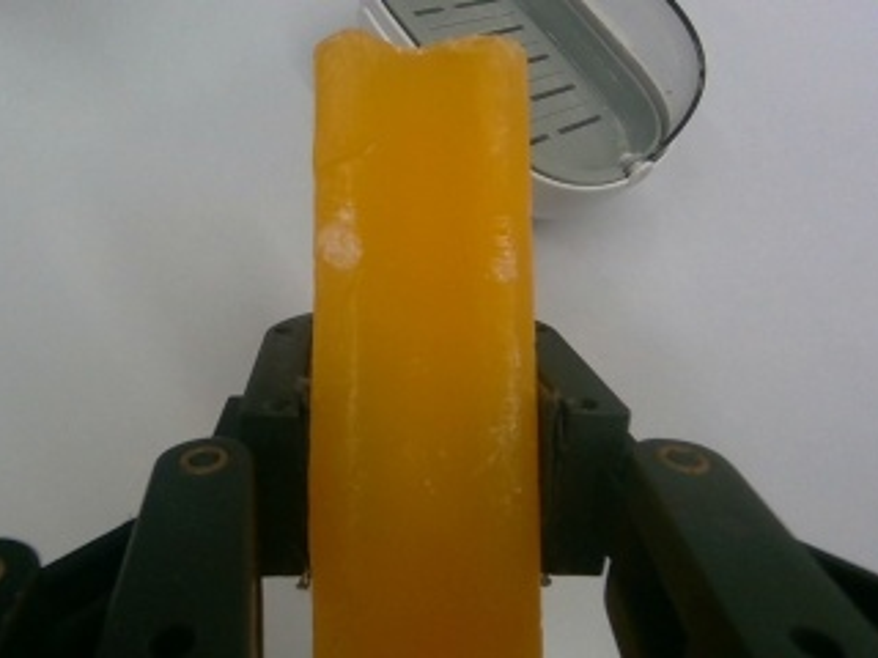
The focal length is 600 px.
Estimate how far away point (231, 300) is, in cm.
22.6
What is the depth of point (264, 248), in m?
0.233
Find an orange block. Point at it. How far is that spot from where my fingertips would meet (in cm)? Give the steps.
Where the fingertips would meet: at (402, 363), depth ≈ 11.2 cm
Orange block: at (423, 472), depth ≈ 7.6 cm
Forward = object depth - fingertip depth = 7.6 - 11.2 = -3.6 cm
Right of the fingertips ≈ 0.0 cm
Down from the fingertips ≈ 1.2 cm
Straight-line distance = sqrt(forward^2 + right^2 + down^2) = sqrt((-3.6)^2 + 0.0^2 + 1.2^2) = 3.8 cm
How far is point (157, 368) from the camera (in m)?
0.218
